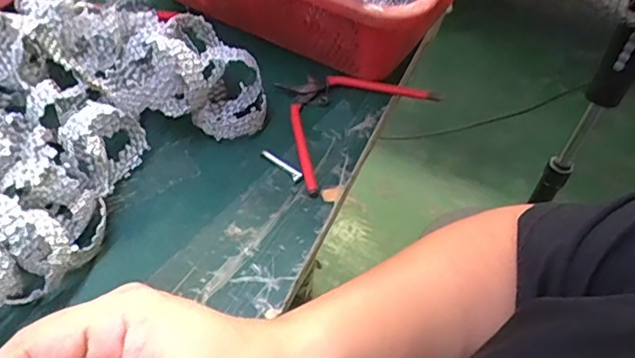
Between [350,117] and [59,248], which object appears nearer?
[59,248]

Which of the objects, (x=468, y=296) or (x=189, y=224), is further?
(x=189, y=224)

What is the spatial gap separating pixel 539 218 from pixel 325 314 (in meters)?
0.150

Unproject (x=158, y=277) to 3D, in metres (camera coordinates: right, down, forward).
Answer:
(-0.111, 0.069, 0.366)

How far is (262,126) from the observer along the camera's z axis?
0.452m

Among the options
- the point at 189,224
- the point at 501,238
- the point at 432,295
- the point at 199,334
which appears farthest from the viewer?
the point at 189,224

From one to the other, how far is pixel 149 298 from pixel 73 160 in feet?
0.660

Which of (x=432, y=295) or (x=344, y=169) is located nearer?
(x=432, y=295)

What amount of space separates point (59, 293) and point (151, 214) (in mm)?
82

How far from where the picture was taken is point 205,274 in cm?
36.9

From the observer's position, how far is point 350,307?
258 millimetres

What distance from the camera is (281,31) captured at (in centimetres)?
50.3

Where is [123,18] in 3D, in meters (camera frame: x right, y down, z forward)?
(-0.169, -0.140, 0.458)

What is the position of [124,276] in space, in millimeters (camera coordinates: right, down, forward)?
(-135, 68, 366)

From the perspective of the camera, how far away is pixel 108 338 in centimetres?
19.9

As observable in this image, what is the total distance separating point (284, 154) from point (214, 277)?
0.120 m

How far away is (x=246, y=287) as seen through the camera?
362 mm

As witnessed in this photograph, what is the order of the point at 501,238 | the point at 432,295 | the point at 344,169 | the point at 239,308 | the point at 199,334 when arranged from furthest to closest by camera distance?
the point at 344,169 > the point at 239,308 > the point at 501,238 > the point at 432,295 > the point at 199,334

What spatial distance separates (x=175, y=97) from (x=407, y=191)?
96.8cm

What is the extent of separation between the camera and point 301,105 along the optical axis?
46.7 centimetres

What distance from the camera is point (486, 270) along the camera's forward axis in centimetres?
30.1

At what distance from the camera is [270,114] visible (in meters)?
0.463
